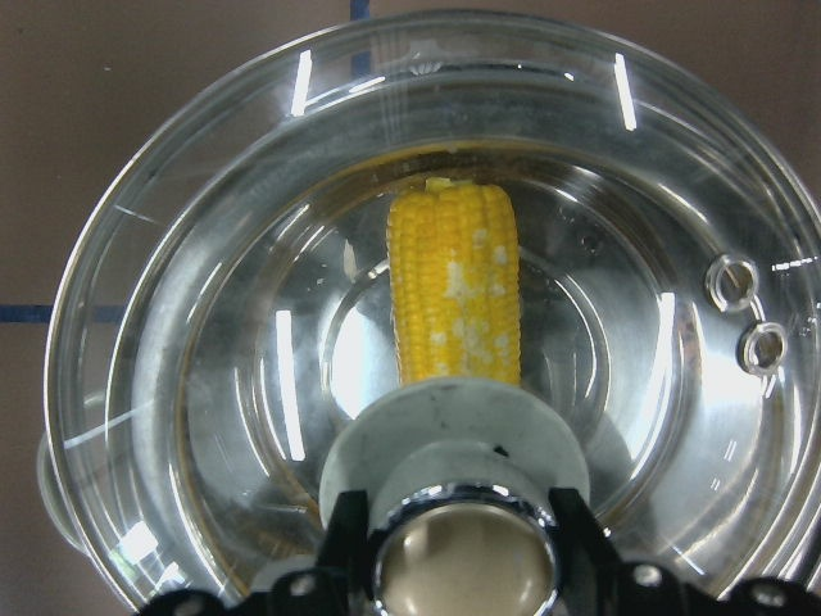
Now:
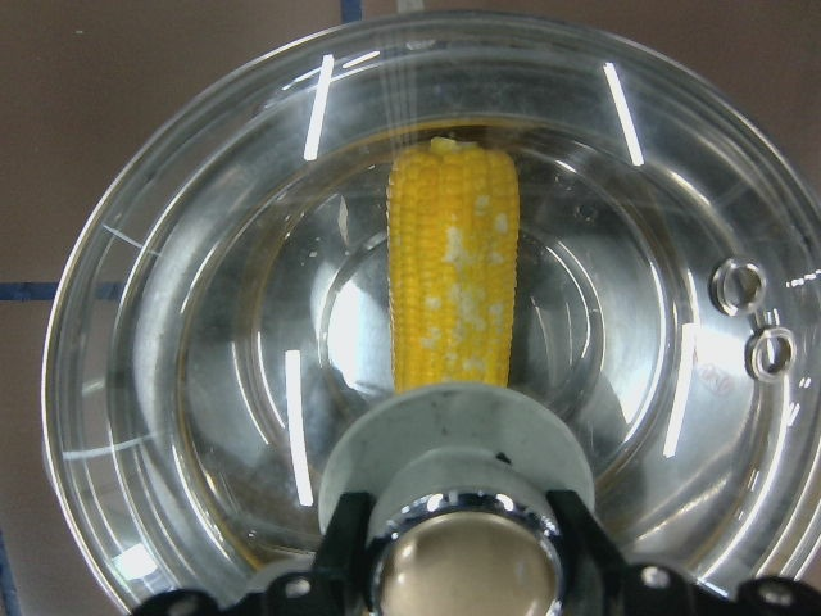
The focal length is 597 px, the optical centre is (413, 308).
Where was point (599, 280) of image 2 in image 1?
[605, 312]
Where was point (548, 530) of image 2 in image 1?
[543, 519]
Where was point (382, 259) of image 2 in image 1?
[385, 292]
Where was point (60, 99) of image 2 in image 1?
[86, 137]
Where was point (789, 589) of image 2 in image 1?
on the gripper
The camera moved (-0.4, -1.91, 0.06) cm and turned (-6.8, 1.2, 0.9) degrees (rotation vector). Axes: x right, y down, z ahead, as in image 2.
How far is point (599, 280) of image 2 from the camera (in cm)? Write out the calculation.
Match in image 1: (605, 312)
Lens distortion: small
Corrected for the turn = (605, 312) rotated by (6.8, -1.2, -0.9) degrees = (592, 238)
Shift in y = 238 - 280 = -42 px
Pixels from centre = 238 - 308 = -70 px
Depth = (focal length × move down - pixels from centre × move ahead) / shift = (597 × (-1.91) - (-70) × 0.06) / (-42) = (-1140.27 - (-4.2)) / (-42) = -1136.07 / (-42) = 27.0 cm
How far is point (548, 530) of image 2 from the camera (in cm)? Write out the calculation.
Match in image 1: (543, 519)
Lens distortion: small
Corrected for the turn = (543, 519) rotated by (6.8, -1.2, -0.9) degrees = (528, 440)
Shift in y = 440 - 530 = -90 px
Pixels from centre = 440 - 308 = 132 px
Depth = (focal length × move down - pixels from centre × move ahead) / shift = (597 × (-1.91) - 132 × 0.06) / (-90) = (-1140.27 - 7.92) / (-90) = -1148.19 / (-90) = 12.8 cm
